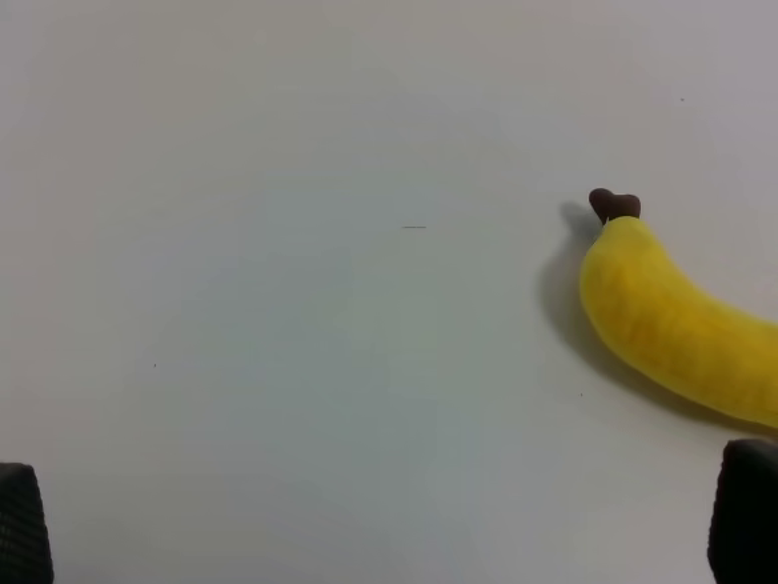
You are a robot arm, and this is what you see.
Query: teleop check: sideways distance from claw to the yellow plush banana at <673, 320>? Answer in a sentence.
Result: Measured left/right from the fingertips, the yellow plush banana at <673, 320> sits 15 centimetres to the right.
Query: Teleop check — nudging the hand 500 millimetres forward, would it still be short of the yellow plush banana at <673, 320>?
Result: No.
